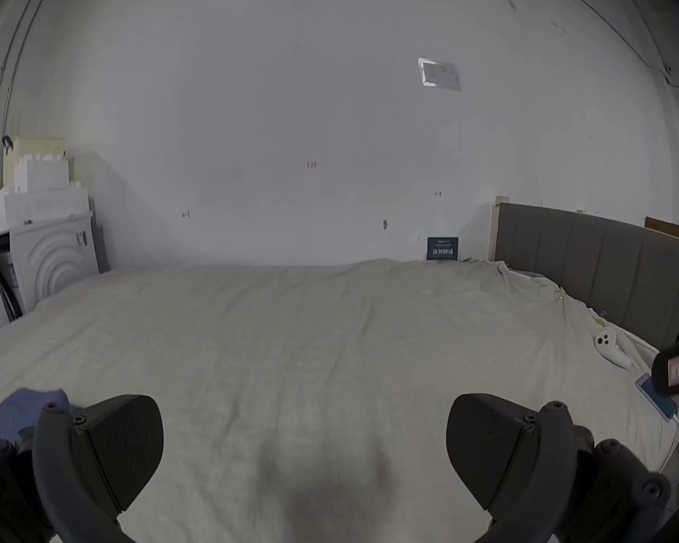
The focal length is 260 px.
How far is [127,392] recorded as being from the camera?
12.47 inches

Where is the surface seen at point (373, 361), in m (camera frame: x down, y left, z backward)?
(0.173, -0.068, -0.483)

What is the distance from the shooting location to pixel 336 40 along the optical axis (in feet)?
3.07

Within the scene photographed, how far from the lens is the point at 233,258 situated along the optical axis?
120.8 centimetres

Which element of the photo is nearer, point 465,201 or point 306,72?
point 306,72

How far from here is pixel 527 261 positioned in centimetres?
91.8

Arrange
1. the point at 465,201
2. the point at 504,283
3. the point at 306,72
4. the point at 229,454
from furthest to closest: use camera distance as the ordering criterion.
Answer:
the point at 465,201
the point at 306,72
the point at 504,283
the point at 229,454

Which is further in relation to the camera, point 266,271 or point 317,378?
point 266,271

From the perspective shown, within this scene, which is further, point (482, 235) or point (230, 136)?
point (482, 235)

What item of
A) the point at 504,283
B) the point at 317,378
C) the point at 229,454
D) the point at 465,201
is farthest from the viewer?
the point at 465,201

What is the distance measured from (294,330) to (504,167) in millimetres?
1356

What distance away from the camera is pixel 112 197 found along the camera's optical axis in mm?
1048

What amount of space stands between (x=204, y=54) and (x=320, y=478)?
5.390ft

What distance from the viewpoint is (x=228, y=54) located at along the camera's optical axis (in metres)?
0.91

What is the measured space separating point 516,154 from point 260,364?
157.3 cm

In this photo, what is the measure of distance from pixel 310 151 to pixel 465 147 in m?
0.78

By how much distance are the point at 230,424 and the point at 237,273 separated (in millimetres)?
783

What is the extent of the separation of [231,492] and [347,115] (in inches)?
51.38

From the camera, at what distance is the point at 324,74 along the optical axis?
0.99 m

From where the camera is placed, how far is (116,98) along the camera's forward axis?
875 mm

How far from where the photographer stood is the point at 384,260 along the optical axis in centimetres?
121.4

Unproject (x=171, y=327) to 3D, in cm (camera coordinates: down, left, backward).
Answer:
(14.4, 41.5, -54.5)

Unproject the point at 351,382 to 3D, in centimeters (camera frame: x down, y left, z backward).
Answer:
(19.2, -2.4, -42.3)
